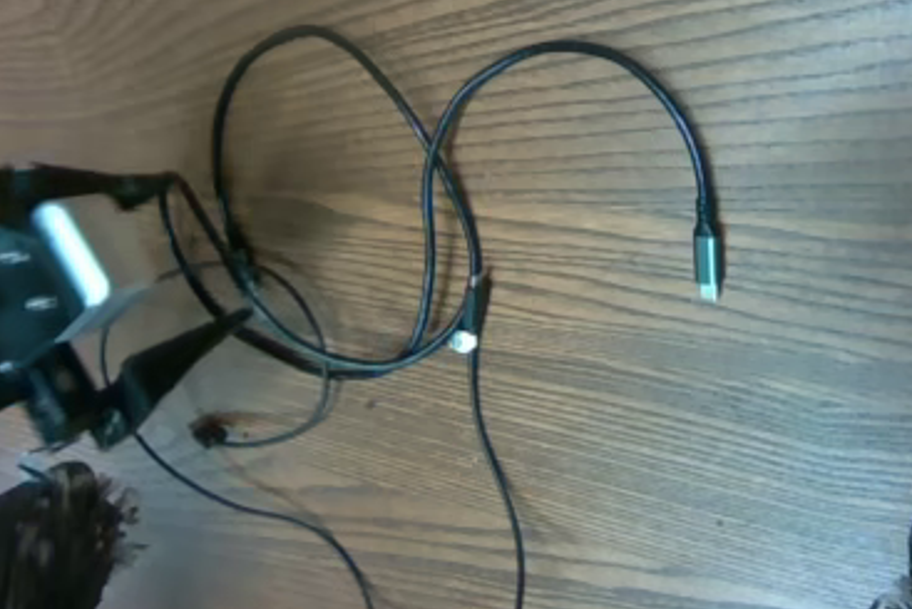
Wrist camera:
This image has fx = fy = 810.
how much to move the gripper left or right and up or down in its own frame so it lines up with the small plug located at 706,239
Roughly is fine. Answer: right: 7cm; down: 7cm
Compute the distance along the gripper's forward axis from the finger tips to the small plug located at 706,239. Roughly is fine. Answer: 22cm
